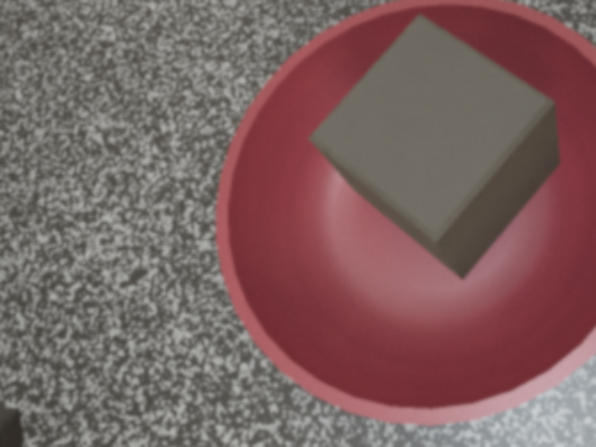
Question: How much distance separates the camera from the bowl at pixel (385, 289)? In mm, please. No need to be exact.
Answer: 176

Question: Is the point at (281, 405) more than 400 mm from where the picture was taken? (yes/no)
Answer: No

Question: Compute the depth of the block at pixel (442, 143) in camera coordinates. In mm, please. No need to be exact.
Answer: 140

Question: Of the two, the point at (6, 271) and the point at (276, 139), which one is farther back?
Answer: point at (6, 271)

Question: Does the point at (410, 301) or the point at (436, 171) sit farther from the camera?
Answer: point at (410, 301)

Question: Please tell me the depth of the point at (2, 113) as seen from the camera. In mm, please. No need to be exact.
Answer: 240

